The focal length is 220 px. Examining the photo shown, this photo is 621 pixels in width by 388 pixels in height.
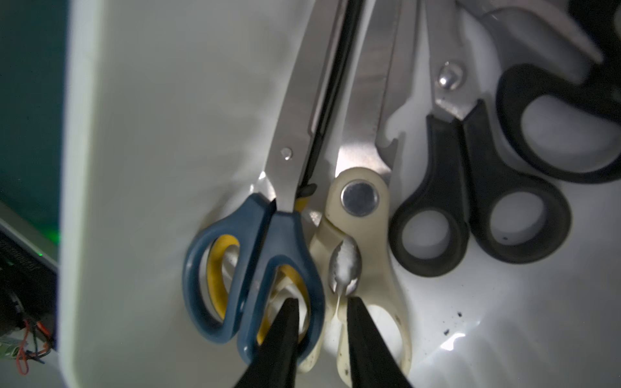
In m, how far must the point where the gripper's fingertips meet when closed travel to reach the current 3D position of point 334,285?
0.014

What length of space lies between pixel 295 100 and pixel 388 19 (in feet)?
0.141

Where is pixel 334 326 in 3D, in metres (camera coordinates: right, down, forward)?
(0.013, 0.068, 0.119)

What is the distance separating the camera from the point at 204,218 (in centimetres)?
9.3

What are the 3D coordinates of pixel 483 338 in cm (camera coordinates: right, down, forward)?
(8.5, 6.7, 10.7)

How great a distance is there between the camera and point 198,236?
94mm

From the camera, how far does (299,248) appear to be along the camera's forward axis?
0.089 m

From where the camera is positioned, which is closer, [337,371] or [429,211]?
[429,211]

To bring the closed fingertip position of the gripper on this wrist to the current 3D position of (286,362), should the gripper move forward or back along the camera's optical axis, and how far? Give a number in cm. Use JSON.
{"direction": "back", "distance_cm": 3.0}

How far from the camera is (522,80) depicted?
7.4 centimetres

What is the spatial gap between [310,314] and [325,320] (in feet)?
0.055

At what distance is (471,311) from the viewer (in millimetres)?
107

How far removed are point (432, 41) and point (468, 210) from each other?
63mm

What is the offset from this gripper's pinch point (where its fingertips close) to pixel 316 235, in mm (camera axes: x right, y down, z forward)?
(-2, -33, 4)

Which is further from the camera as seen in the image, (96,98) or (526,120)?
(526,120)

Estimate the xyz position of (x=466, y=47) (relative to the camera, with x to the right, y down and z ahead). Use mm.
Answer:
(55, -48, 77)

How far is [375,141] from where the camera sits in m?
0.092

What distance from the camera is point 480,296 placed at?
104 mm

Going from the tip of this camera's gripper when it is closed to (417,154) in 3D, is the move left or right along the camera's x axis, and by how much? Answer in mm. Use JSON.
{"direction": "right", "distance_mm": 39}

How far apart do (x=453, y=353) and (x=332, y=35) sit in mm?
152

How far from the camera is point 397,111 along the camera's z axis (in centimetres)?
8.8

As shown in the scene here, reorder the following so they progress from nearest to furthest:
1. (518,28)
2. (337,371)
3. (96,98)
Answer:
(96,98), (518,28), (337,371)

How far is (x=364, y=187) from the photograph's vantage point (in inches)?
3.63

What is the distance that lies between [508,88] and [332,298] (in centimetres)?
10.1

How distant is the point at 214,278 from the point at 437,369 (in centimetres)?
12.5

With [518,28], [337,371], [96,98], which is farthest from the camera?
[337,371]
